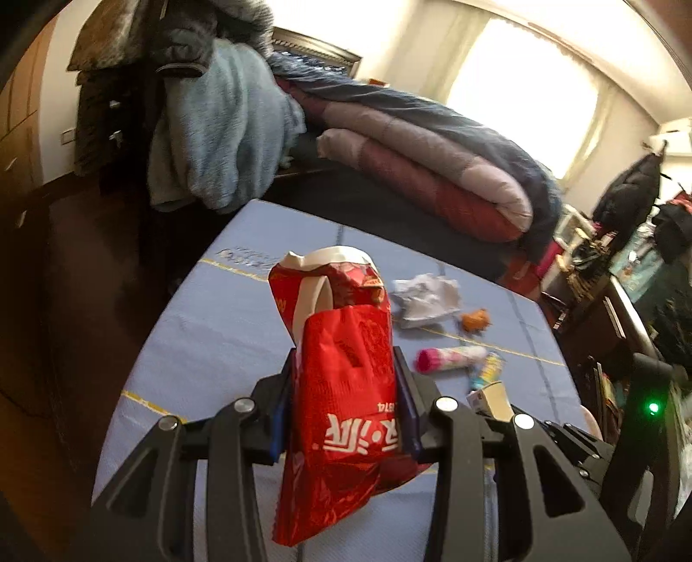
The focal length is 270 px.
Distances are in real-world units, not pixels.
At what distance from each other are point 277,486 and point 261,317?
14.4 cm

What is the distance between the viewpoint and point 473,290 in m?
0.390

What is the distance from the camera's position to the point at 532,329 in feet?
1.247

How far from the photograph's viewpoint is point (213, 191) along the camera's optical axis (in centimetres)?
38.6

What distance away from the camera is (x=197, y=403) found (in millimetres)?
155

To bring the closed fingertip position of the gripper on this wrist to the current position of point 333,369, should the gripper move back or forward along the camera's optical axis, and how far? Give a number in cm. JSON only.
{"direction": "back", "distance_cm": 4.5}

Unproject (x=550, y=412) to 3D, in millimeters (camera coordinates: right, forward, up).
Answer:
(277, 252, -171)

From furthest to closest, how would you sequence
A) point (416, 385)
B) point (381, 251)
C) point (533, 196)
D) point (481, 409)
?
1. point (533, 196)
2. point (381, 251)
3. point (481, 409)
4. point (416, 385)

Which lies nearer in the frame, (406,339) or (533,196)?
(406,339)

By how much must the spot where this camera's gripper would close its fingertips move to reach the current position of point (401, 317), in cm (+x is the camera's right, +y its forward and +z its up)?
(6.0, 15.8, 0.1)

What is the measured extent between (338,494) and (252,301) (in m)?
0.196

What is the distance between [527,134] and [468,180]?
271.1 cm

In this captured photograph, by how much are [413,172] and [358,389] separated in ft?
1.845

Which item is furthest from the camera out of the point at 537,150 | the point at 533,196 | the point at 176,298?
the point at 537,150

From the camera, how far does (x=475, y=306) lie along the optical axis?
360mm

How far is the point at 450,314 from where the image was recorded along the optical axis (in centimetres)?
28.4

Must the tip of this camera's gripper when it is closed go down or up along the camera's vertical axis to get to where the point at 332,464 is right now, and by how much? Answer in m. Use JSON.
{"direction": "down", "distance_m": 0.021}

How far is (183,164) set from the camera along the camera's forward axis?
0.345m

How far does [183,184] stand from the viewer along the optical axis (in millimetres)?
373

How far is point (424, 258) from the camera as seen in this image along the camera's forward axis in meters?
0.405

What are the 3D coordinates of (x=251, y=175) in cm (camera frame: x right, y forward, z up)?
(-19.3, 47.7, 22.5)

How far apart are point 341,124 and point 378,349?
0.682 m

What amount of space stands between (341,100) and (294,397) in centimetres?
74.0

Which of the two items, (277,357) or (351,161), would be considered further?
(351,161)

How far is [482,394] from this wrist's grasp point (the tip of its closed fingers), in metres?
0.137

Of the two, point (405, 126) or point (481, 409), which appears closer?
point (481, 409)

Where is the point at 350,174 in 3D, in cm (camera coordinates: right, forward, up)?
(0.8, 62.6, 28.2)
